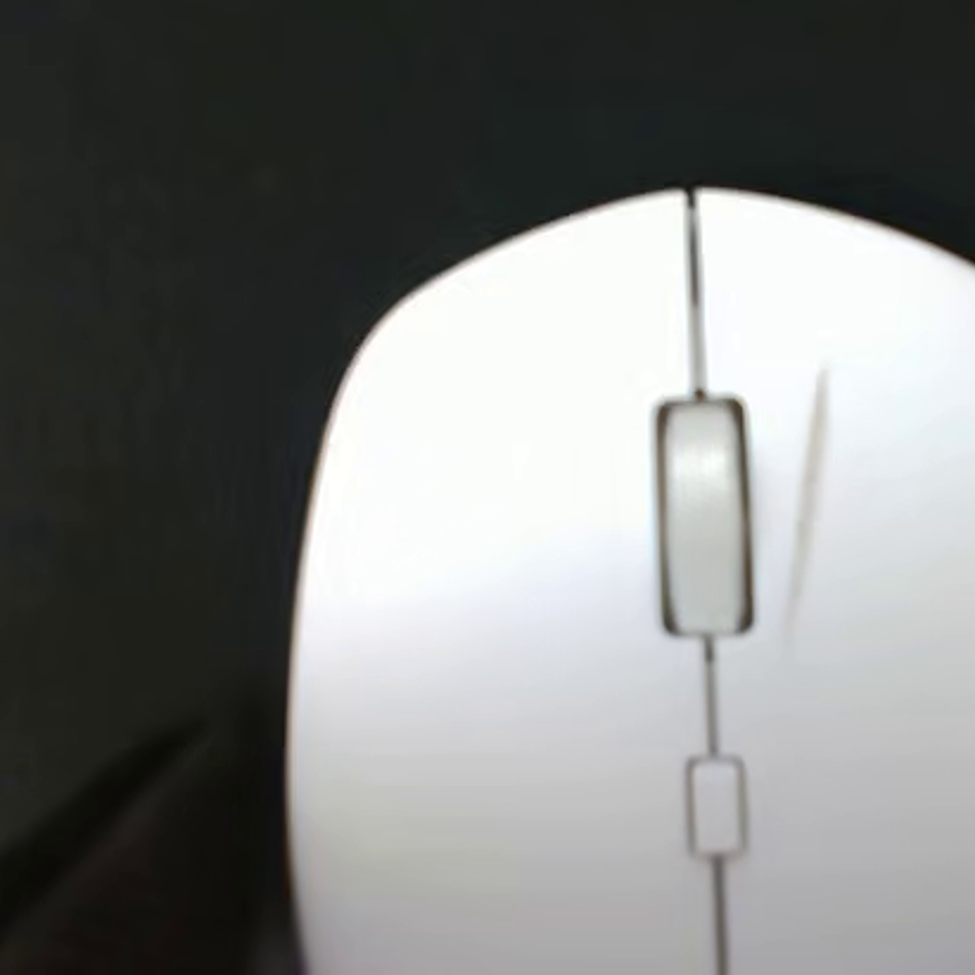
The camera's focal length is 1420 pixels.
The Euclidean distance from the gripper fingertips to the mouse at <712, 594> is 3 cm.
